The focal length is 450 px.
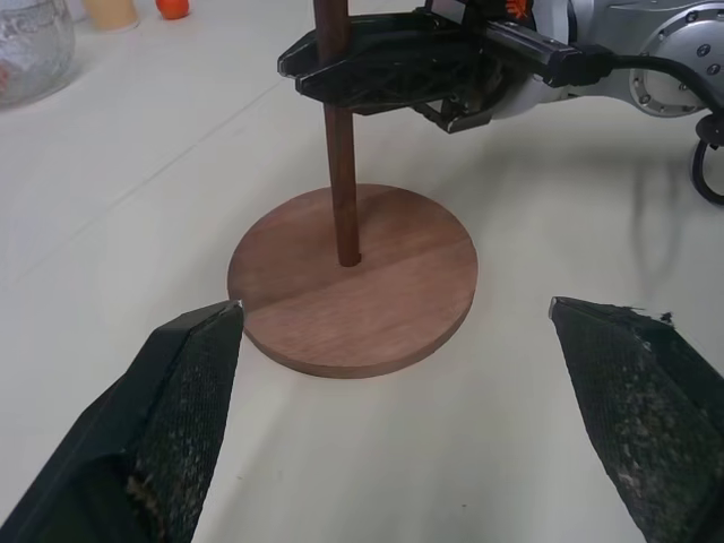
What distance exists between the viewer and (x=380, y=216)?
0.266m

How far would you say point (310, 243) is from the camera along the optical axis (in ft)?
0.833

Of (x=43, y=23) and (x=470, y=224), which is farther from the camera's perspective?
(x=43, y=23)

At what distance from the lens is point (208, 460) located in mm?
78

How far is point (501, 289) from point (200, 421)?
0.207 meters

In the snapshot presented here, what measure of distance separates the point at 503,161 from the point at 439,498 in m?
0.244

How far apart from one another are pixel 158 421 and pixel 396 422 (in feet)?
0.495

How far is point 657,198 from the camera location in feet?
0.970

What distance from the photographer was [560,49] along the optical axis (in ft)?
0.512

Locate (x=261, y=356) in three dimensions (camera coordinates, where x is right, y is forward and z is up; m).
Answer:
(-0.052, 0.225, -0.043)

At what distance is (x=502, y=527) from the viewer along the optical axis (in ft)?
0.541

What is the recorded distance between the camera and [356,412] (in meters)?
0.202

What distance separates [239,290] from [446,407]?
121mm

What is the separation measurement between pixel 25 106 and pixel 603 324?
1.849 ft

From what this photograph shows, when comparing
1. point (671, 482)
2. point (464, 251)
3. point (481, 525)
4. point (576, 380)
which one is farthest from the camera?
point (464, 251)

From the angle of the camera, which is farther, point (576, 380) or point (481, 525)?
point (481, 525)

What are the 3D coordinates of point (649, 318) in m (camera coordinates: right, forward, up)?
(0.051, 0.078, -0.008)

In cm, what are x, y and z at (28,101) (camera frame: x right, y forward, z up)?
(-35.0, 45.7, 17.8)

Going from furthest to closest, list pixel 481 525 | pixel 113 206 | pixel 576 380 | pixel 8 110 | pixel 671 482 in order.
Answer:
1. pixel 8 110
2. pixel 113 206
3. pixel 481 525
4. pixel 576 380
5. pixel 671 482

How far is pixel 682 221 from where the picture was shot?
279mm

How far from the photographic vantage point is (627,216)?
286 mm

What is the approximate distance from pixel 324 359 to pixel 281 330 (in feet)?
0.090

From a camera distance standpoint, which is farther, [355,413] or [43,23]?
[43,23]
